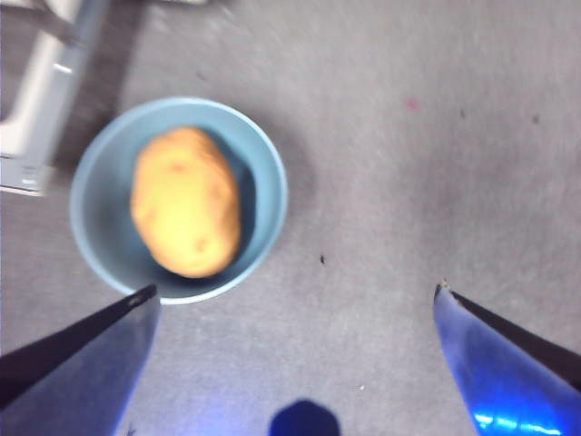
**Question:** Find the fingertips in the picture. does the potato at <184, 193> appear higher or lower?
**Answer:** higher

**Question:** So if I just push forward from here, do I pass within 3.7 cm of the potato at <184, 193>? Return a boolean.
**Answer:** false

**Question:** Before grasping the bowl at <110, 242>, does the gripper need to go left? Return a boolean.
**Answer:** true

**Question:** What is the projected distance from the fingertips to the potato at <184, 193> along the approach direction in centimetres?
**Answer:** around 11.1 cm

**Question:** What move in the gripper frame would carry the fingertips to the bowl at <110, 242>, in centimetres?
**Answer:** left by 11.2 cm / down by 3.2 cm / forward by 10.9 cm

